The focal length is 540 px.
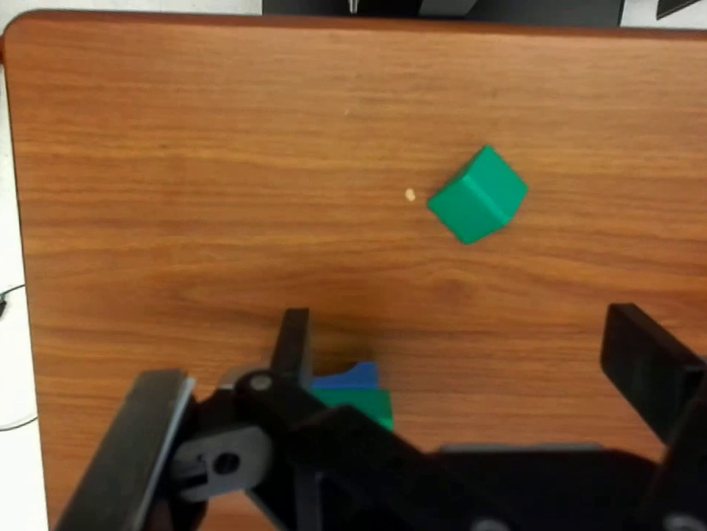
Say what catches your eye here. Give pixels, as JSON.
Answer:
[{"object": "green block", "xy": [369, 405]}]

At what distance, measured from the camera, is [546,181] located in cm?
25.2

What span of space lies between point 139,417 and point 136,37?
0.203m

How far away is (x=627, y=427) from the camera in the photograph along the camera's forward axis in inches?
10.87

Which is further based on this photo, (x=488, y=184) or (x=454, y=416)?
(x=454, y=416)

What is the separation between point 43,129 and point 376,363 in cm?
19.1

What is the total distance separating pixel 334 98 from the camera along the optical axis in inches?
9.76

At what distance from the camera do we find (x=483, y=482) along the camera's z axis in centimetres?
8.6

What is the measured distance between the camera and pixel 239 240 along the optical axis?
26.1 cm

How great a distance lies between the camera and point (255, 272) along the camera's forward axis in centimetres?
26.4

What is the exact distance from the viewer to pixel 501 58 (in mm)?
243

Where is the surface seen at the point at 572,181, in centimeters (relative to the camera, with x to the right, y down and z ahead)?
(10.3, -4.0, 25.2)

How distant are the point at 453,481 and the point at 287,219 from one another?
0.641ft

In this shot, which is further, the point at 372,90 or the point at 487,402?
the point at 487,402

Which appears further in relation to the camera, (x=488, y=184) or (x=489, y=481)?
(x=488, y=184)

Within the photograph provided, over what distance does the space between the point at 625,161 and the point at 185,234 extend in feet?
0.691

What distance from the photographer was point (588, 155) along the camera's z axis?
0.820ft

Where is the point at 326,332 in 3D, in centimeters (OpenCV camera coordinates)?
(-1.3, 3.3, 26.9)
